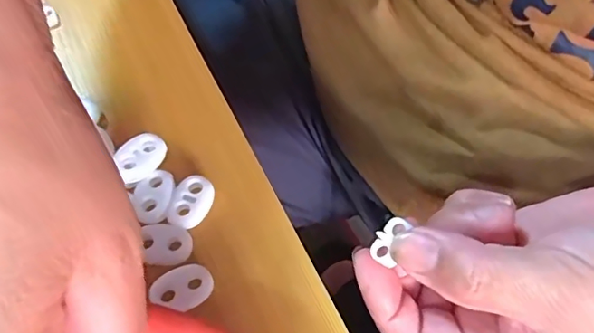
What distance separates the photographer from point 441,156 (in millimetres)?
255

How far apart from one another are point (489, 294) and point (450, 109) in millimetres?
98

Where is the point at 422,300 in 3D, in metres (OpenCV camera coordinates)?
(0.051, 0.054, 0.209)

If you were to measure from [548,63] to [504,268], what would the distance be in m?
0.09

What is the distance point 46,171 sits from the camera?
0.10 meters

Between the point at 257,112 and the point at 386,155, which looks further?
the point at 257,112

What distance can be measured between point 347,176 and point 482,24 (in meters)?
0.14

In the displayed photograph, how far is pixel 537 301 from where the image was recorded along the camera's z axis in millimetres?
169

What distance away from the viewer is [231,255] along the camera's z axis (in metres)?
0.19

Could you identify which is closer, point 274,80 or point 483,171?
point 483,171

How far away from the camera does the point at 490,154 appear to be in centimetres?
24.0

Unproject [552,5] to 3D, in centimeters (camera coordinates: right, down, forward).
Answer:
(9.1, -5.7, 18.4)

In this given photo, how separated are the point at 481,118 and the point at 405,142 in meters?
0.04

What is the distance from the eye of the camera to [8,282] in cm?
9.5

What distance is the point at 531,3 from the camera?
190mm

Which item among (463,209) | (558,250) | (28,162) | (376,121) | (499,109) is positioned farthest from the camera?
(376,121)

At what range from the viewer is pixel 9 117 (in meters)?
0.10

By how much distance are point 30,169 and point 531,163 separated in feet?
0.68

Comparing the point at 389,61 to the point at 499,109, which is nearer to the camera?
the point at 499,109

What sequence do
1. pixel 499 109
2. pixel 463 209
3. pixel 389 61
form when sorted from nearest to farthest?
pixel 463 209
pixel 499 109
pixel 389 61

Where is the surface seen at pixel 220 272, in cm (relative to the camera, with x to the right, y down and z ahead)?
(-2.8, 3.9, 18.7)

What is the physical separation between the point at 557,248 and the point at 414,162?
0.10m

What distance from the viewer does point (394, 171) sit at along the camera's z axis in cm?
28.2
